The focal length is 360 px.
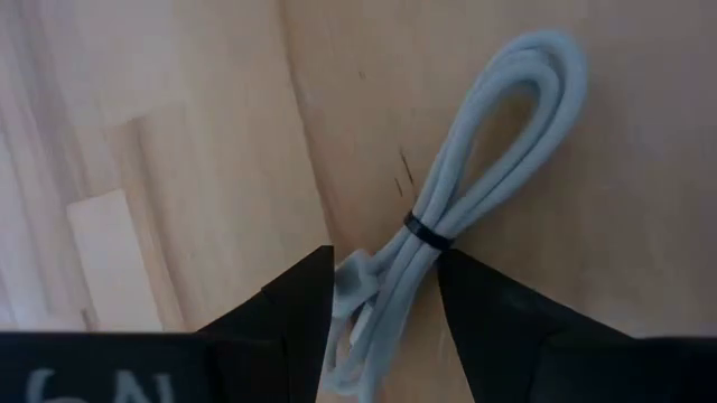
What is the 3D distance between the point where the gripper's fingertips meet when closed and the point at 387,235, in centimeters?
1.3

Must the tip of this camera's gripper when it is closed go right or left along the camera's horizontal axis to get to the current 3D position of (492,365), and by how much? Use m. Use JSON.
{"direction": "right", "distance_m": 0.017}

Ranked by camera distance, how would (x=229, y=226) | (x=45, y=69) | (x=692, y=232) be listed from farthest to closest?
(x=45, y=69), (x=229, y=226), (x=692, y=232)

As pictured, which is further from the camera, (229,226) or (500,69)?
(229,226)

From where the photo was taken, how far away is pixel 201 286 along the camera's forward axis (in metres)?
0.149

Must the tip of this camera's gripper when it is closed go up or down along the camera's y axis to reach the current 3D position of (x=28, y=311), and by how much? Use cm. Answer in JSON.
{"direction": "down", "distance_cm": 3.8}

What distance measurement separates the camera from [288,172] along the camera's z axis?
12.8 centimetres

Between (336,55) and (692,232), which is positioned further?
(336,55)

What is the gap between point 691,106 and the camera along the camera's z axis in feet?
0.290

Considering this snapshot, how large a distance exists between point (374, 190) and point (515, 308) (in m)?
0.061

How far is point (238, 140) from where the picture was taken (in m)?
0.133

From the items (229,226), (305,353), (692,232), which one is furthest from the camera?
(229,226)

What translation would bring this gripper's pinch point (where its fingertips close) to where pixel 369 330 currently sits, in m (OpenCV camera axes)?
(-0.008, 0.019, 0.001)

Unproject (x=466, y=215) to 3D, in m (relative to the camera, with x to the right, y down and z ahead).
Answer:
(0.029, 0.003, 0.100)

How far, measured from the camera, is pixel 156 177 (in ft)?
0.489

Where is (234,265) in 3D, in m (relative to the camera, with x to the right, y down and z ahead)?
(-0.050, 0.024, 0.142)

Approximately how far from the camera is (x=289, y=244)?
0.132m

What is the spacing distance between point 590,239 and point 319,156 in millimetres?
85

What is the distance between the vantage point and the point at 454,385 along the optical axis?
0.119 meters

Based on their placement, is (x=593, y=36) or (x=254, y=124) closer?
(x=593, y=36)

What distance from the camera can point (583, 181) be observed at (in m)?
0.098

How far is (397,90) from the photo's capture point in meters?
0.112

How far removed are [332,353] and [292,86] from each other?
91mm

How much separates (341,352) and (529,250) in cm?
6.9

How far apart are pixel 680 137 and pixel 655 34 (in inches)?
1.04

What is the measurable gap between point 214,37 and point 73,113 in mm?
83

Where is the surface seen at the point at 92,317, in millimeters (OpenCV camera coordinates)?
(-131, 55, 175)
